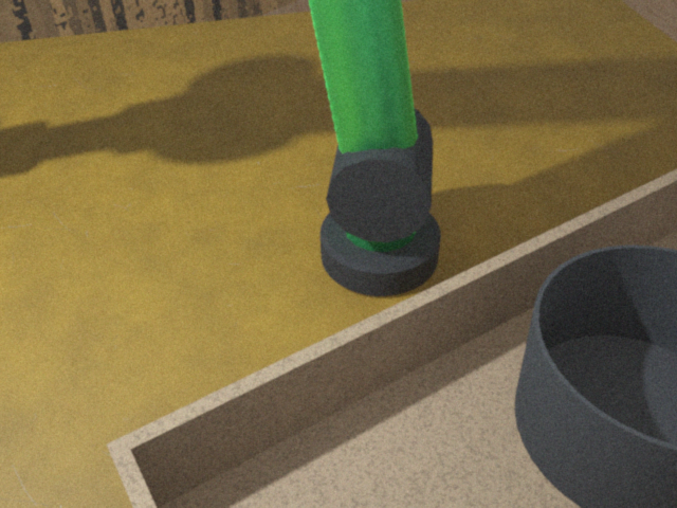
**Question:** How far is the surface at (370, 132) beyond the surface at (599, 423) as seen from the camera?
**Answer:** Around 116 millimetres.

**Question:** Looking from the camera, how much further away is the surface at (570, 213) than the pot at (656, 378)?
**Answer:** Around 158 millimetres.

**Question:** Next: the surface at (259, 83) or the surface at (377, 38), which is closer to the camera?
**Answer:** The surface at (377, 38).

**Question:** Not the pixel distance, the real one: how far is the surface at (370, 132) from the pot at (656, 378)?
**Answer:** Around 281 millimetres.

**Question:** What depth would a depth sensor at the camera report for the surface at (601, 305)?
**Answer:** Around 522 millimetres.

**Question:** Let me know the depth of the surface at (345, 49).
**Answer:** Around 463 millimetres.

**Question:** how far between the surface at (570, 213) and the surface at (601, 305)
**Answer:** Around 171 millimetres.

